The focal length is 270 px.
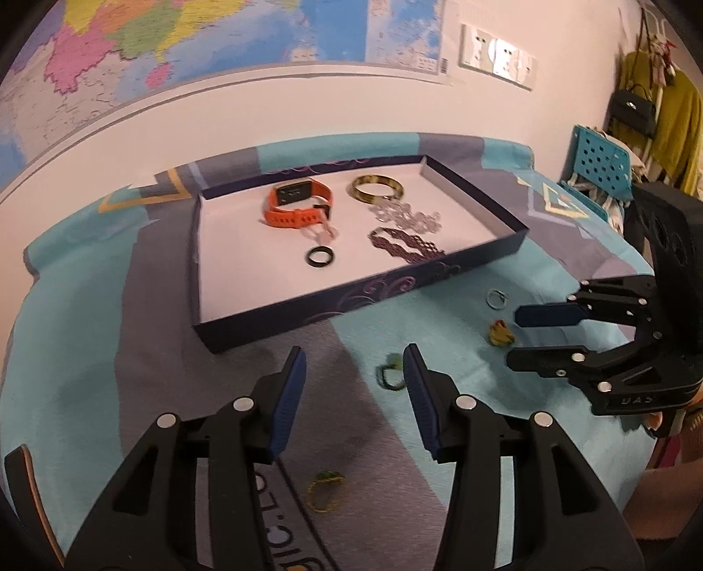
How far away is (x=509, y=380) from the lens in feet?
0.49

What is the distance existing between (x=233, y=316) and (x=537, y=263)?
28.1cm

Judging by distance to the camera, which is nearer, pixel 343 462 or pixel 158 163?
pixel 343 462

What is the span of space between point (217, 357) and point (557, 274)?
31.8cm

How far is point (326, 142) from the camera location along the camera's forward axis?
1.110 feet

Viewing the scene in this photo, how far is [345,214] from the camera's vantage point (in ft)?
0.88

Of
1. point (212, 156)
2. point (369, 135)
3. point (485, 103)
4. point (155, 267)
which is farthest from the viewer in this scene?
point (485, 103)

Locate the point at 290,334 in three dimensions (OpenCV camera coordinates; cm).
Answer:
(-4.1, 3.4, 17.1)

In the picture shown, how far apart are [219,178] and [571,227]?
50.5cm

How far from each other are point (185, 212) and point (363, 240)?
21.7 cm

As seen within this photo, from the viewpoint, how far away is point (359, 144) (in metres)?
0.35

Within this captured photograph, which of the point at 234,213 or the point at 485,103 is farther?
the point at 485,103

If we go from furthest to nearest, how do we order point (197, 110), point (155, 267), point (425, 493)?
1. point (197, 110)
2. point (155, 267)
3. point (425, 493)

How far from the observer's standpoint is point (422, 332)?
0.582 feet

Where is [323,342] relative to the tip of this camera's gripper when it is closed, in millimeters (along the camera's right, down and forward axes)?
(-19, 3, 39)

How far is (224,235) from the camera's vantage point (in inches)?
9.32

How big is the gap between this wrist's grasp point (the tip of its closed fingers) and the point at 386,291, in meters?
0.07

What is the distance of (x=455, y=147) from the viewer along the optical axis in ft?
1.39

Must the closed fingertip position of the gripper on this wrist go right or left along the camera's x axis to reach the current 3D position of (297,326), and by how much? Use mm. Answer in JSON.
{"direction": "left", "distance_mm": 36}

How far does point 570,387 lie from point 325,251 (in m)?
0.23

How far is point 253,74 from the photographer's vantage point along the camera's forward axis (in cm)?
24.3

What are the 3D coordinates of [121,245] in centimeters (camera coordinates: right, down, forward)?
(-27.2, -4.5, 22.9)

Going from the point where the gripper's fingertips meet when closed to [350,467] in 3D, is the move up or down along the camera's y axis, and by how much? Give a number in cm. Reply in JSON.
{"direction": "down", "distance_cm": 6.0}

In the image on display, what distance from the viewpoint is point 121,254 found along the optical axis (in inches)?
8.48

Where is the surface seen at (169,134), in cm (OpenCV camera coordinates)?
(-23.2, -18.8, 24.4)

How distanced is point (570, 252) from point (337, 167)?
0.31m
